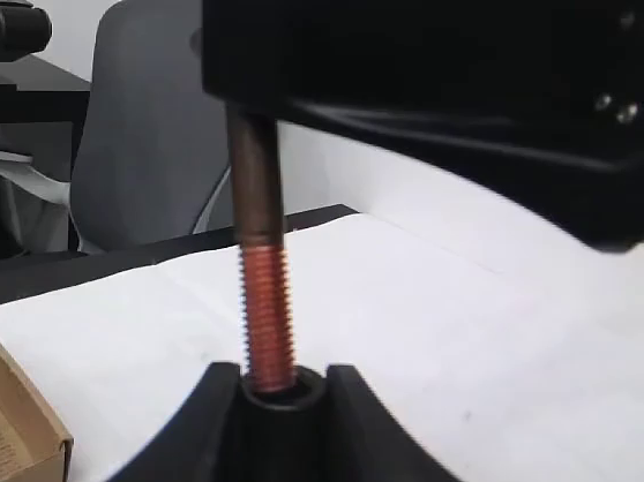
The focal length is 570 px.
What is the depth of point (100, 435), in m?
0.388
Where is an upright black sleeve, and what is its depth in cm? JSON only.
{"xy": [281, 474], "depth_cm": 10.1}
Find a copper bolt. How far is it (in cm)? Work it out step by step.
Location: (264, 287)
Edge pixels: (250, 119), (273, 392)
Size in the image = sqrt((273 - 250)^2 + (392 - 119)^2) = 274 px
Real size: about 4.8 cm
Depth = focal length * real size / size in the image = 570 * 4.8 / 274 = 10.0 cm
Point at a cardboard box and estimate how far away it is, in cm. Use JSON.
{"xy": [15, 405], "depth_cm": 37.3}
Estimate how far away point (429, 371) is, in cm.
52.1
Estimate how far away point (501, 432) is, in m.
0.460
